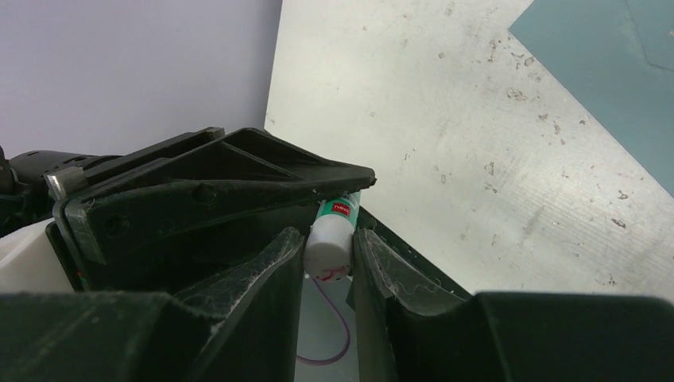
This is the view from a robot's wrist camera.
For the fingers to line up with the envelope, the hand should shift twenty-three centimetres right.
To be level with the envelope, the gripper must still advance twenty centimetres.
The gap from the gripper tips to the glue stick is around two centimetres.
